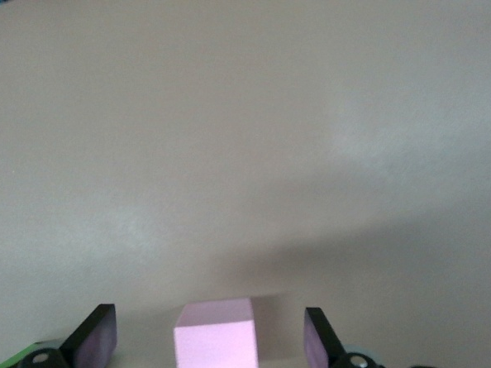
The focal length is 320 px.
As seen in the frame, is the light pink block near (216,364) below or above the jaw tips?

below

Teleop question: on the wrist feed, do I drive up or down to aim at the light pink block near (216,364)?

down

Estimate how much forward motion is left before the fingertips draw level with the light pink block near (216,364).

6.5cm

